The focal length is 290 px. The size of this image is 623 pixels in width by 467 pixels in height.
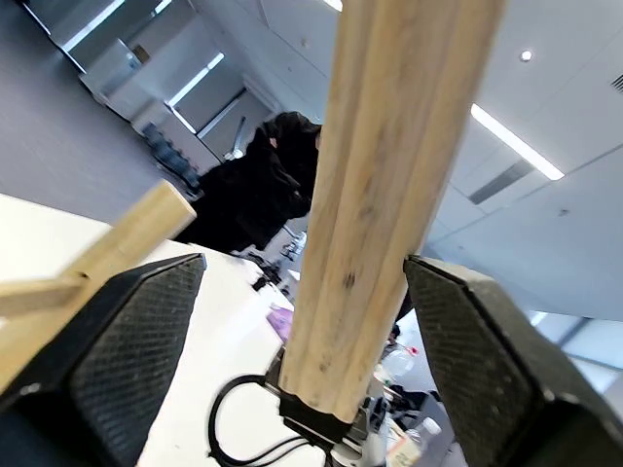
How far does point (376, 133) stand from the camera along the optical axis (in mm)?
94

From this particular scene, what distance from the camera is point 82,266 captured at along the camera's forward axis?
0.21 m

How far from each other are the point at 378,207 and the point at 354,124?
28 mm

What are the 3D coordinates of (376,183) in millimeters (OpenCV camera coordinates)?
(22, -22, 99)

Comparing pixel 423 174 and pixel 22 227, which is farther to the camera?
pixel 22 227

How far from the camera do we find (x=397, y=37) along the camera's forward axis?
8.3cm

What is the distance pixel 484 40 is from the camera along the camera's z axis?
0.08 metres

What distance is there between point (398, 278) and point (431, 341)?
1.38 inches

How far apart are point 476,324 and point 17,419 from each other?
0.08 m

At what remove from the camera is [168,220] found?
0.755 feet

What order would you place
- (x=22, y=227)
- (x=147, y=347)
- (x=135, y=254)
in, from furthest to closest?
(x=22, y=227)
(x=135, y=254)
(x=147, y=347)

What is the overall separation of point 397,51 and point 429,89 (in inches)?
0.57

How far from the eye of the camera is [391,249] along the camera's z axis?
0.11 meters

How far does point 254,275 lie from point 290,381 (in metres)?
1.15

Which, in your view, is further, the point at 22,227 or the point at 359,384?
the point at 22,227

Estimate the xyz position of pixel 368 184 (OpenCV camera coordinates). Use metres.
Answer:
(0.019, -0.022, 0.099)

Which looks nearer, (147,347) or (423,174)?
(147,347)

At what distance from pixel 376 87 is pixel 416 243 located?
53 millimetres

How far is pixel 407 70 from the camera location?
87mm

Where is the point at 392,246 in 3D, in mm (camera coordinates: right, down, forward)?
(29, -1, 106)

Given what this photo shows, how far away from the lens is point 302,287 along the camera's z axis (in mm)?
126

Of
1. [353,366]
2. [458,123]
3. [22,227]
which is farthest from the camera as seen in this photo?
[22,227]

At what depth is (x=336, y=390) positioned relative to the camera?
0.480 ft
